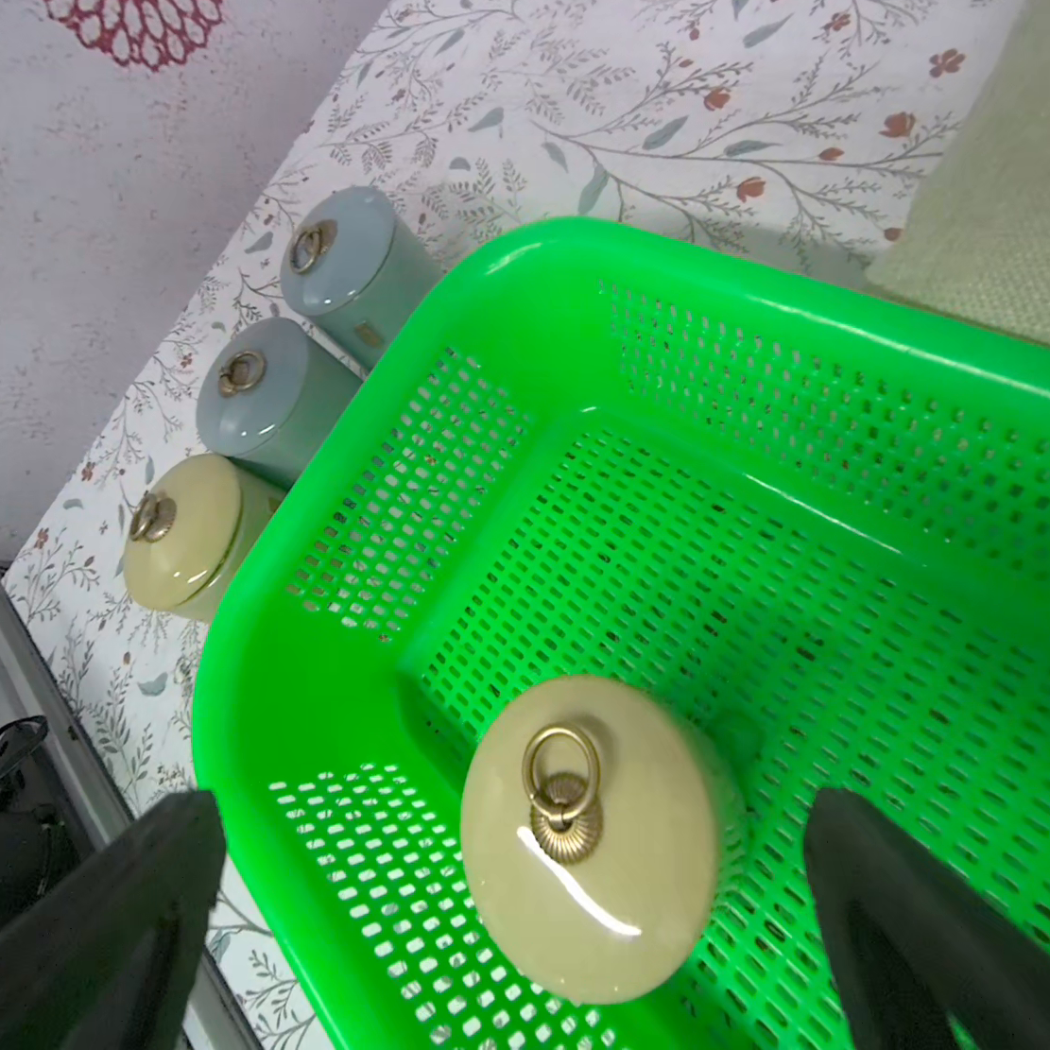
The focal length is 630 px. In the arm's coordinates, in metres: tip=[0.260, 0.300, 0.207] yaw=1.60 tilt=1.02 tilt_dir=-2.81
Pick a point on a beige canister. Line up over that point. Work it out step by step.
Beige canister: pixel (605, 819)
Spot straight below the gripper: (679, 834)
Offset right in the picture: about -0.020 m
Offset up in the picture: about 0.004 m
Picture right, in the arm's axes = (cos(yaw), sin(yaw)) = (cos(1.60), sin(1.60)) = (-0.029, 1.000)
Picture up, in the arm's axes = (-sin(yaw), cos(yaw)) = (-1.000, -0.029)
Move = offset right * picture right + offset up * picture up = -0.020 * (-0.029, 1.000) + 0.004 * (-1.000, -0.029) = (-0.003, -0.020) m
Goal = tip + move = (0.260, 0.300) + (-0.003, -0.020) = (0.257, 0.280) m
Length of the move = sqrt((-0.003)^2 + (-0.020)^2) = 0.02022 m
Lined up before the move (within 0.02 m)? 0.02022 >= 0.02, so no
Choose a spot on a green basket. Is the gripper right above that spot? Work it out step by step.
Green basket: pixel (995, 583)
Spot straight below the gripper: (679, 834)
Offset right in the picture: about 0.107 m
Offset up in the picture: about 0.078 m
Picture right, in the arm's axes = (cos(yaw), sin(yaw)) = (cos(1.60), sin(1.60)) = (-0.029, 1.000)
Picture up, in the arm's axes = (-sin(yaw), cos(yaw)) = (-1.000, -0.029)
Move = offset right * picture right + offset up * picture up = 0.107 * (-0.029, 1.000) + 0.078 * (-1.000, -0.029) = (-0.081, 0.105) m
Goal = tip + move = (0.260, 0.300) + (-0.081, 0.105) = (0.179, 0.405) m
Length of the move = sqrt((-0.081)^2 + 0.105^2) = 0.133 m
Lined up (within 0.02 m)? 0.133 >= 0.02, so no
